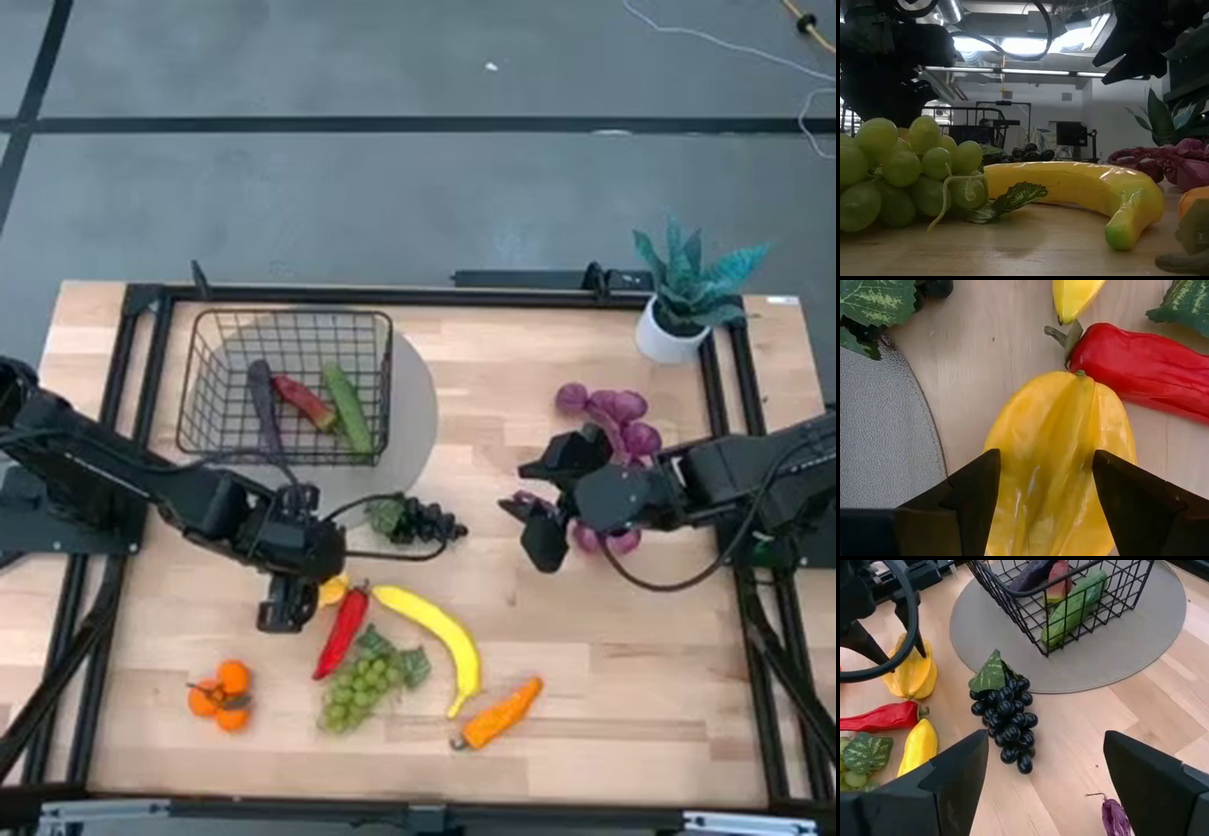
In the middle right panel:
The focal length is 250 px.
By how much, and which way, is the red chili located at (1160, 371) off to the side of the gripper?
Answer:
Right: 5.9 cm
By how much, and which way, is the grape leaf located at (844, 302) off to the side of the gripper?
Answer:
Left: 9.0 cm
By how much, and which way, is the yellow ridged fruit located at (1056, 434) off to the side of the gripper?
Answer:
Right: 0.4 cm
